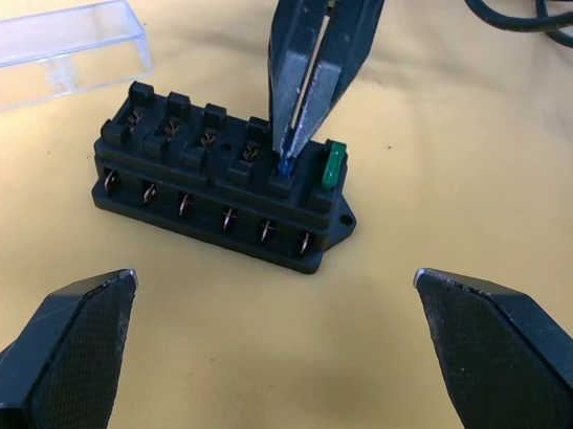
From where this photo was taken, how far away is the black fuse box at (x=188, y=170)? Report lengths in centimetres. Somewhere near 14.2 centimetres.
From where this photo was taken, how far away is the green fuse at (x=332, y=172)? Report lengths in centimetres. Somewhere near 13.4 centimetres.
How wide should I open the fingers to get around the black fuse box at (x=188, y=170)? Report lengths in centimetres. Something like 4.6 centimetres.
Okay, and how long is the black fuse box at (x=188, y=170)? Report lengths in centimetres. 9.9 centimetres.
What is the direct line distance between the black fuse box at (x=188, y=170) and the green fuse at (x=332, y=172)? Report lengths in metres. They're about 0.048 metres apart.
